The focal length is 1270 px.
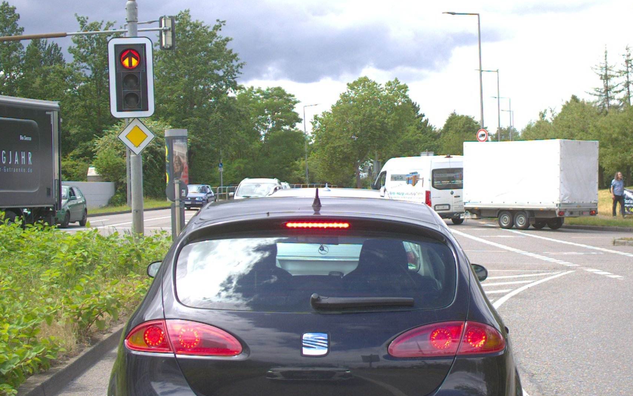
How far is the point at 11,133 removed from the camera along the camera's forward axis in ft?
89.9

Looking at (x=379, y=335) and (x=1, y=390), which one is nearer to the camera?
(x=379, y=335)

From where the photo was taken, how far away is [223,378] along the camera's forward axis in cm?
483

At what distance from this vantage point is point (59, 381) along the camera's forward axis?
29.4 ft

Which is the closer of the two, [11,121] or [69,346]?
[69,346]

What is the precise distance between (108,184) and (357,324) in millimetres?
75982

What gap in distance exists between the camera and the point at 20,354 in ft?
28.0

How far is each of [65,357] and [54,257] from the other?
19.9ft

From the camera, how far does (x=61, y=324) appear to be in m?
9.26

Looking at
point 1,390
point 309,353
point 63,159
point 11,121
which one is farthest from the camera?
point 63,159

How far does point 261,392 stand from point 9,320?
4.80 metres

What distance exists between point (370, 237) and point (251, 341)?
0.67 meters

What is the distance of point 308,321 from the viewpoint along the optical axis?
498cm

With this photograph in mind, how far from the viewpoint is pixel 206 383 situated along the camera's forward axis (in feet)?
16.0

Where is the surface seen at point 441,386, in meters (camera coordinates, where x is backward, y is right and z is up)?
(-4.82, 0.47, -0.71)

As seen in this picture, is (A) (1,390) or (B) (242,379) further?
(A) (1,390)

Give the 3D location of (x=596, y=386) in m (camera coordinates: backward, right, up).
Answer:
(-9.68, 2.15, -1.44)

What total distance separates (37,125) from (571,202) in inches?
774

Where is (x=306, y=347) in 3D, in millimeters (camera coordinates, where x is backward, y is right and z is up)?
(-4736, -36, -557)

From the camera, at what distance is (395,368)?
190 inches

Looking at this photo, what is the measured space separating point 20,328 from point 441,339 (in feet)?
18.8

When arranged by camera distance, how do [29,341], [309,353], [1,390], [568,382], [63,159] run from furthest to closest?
[63,159] → [568,382] → [29,341] → [1,390] → [309,353]

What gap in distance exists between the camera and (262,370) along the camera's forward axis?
15.9ft
